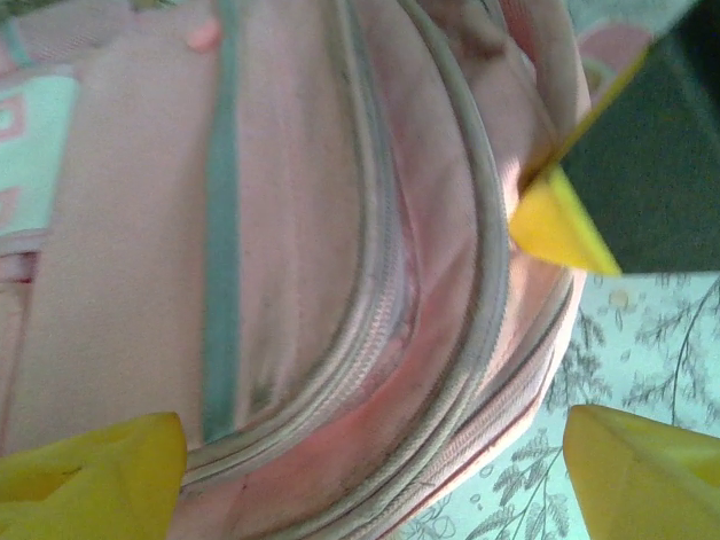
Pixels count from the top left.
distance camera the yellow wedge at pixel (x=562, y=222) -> 12.1 centimetres.
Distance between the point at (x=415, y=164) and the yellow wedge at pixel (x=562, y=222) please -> 4.5 centimetres.
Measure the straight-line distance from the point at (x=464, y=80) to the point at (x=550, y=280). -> 6.8 centimetres.
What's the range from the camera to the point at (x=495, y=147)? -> 13.0 centimetres.
